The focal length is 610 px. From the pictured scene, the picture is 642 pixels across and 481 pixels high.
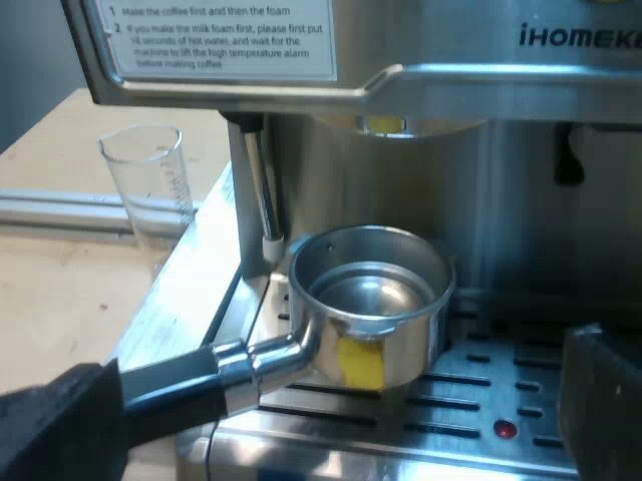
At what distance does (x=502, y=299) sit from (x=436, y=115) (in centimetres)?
20.2

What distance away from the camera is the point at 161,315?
0.375 meters

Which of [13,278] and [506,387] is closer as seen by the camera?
[506,387]

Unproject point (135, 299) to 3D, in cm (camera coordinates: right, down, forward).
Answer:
(-14.6, 3.6, 46.2)

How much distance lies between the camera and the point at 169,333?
0.363m

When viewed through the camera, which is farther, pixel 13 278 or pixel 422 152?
pixel 13 278

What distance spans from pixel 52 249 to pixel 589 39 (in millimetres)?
467

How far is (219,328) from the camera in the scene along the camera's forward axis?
369mm

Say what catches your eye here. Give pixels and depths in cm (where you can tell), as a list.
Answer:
- metal holder [369,319]
- steam wand [262,190]: 33.9 cm
- drip tray [482,396]: 31.1 cm
- empty measuring glass [146,181]

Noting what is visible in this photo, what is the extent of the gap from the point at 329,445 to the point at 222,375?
0.343 ft

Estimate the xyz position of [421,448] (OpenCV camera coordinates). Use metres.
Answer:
(0.043, 0.093, 0.290)

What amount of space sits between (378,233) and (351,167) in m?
0.088

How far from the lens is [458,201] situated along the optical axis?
0.335 metres

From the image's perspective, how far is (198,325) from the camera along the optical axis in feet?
1.204

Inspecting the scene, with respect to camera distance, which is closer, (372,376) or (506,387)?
(372,376)

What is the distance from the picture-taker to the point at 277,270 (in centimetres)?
38.7

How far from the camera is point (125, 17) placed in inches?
7.23

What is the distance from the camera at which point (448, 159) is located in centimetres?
32.1
